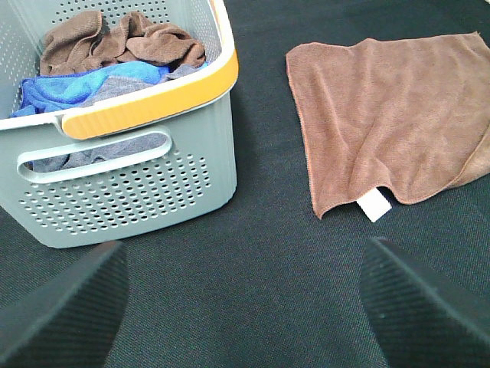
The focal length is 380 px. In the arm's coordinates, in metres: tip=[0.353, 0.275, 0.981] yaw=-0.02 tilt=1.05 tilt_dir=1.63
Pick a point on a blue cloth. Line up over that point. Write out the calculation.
Blue cloth: pixel (68, 87)
Spot straight below the gripper: below the image
Error right in the image ~ -0.241 m
Error up in the image ~ 0.328 m
Image right, in the arm's axes = (cos(yaw), sin(yaw)) = (cos(-0.02), sin(-0.02)) = (1.000, -0.020)
Image up, in the arm's axes = (-sin(yaw), cos(yaw)) = (0.020, 1.000)
Move = error right * image right + error up * image up = -0.241 * (1.000, -0.020) + 0.328 * (0.020, 1.000) = (-0.234, 0.333) m
Goal = tip + move = (0.353, 0.275) + (-0.234, 0.333) = (0.119, 0.608) m
Length of the move = sqrt((-0.234)**2 + 0.333**2) = 0.407 m
Lined up before the move (within 0.02 m)? 0.407 >= 0.02, so no
